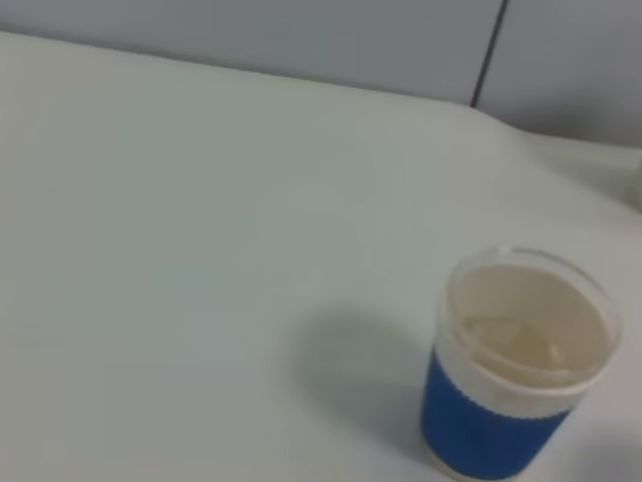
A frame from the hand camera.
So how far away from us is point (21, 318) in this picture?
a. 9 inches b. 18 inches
b
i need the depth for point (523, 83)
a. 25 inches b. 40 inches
a
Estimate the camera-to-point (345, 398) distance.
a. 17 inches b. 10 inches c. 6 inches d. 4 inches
a
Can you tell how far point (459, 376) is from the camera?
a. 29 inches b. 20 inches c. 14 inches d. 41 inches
c
